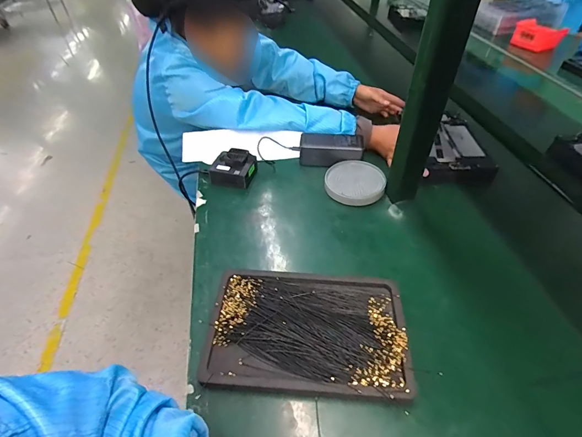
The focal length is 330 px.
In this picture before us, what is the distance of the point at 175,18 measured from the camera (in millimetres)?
608

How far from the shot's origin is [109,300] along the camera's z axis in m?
1.253

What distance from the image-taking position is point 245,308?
1.379 ft

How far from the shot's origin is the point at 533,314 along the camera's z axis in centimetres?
42.7

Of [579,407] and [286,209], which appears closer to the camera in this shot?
[579,407]

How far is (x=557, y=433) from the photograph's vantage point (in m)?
0.344

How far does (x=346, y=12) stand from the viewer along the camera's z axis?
5.333ft

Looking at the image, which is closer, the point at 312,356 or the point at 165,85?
the point at 312,356

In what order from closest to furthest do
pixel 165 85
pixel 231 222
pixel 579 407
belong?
pixel 579 407 → pixel 231 222 → pixel 165 85

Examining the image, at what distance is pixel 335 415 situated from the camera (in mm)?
356

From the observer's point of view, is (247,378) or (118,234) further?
(118,234)

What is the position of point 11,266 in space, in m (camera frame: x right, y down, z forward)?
(-1.169, 0.199, 1.369)

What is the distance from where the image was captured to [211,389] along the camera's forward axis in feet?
1.220

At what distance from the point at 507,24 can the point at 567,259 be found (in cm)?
85.7

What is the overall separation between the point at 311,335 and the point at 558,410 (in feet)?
0.910

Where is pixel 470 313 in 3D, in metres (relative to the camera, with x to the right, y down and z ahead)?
(0.238, 0.125, 0.434)

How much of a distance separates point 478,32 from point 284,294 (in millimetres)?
1311

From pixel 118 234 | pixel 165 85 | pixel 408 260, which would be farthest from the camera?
pixel 118 234

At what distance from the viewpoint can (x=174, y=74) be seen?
0.635 m

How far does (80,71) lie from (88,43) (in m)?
0.194

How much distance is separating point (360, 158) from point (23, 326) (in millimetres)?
1568

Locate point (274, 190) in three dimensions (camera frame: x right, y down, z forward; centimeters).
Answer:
(-3.0, -5.2, 60.7)

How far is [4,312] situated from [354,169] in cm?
162.2
